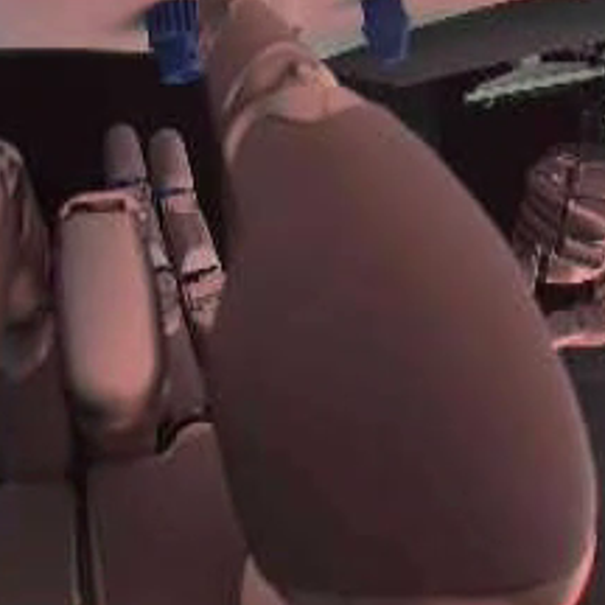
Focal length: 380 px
Prompt: What depth would a depth sensor at the camera report for the spot at (169, 15) (mm)? A rough figure will do. Tell me briefly.
Response: That's 102 mm.

Prompt: What depth would a depth sensor at the camera report for the spot at (530, 71) (mm)? A rough figure will do. Tell me briefly.
Response: That's 1160 mm.

Prompt: What depth would a depth sensor at the camera report for the spot at (287, 7) (mm)? A rough figure will do. Tell me briefly.
Response: That's 98 mm.

Prompt: What depth would a depth sensor at the camera report for the spot at (331, 49) (mm)? A rough figure will do. Tell me briefly.
Response: That's 223 mm.

